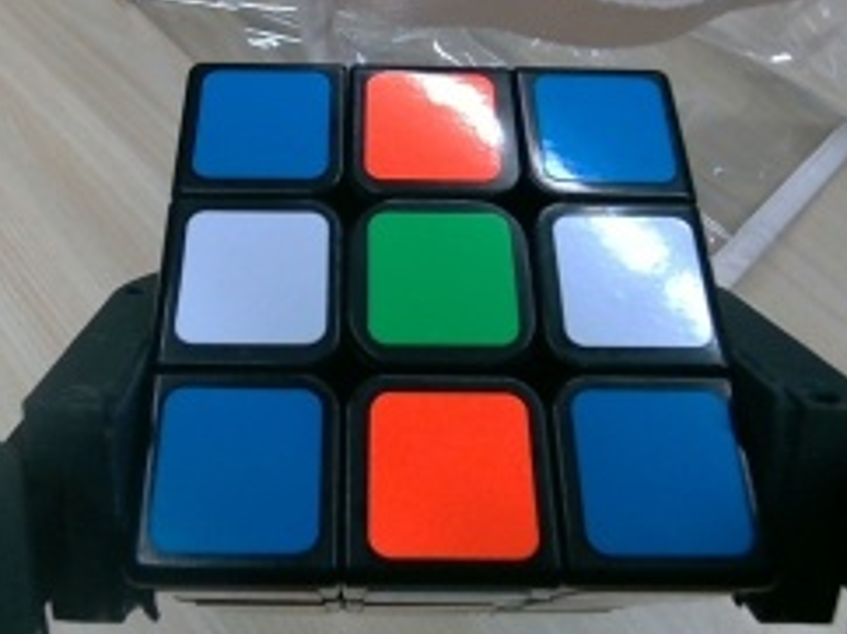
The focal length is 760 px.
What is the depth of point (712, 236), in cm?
26.8
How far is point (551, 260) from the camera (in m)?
0.08
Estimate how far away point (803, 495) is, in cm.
6.9
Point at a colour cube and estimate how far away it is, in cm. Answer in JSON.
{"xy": [446, 436], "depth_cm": 7.1}
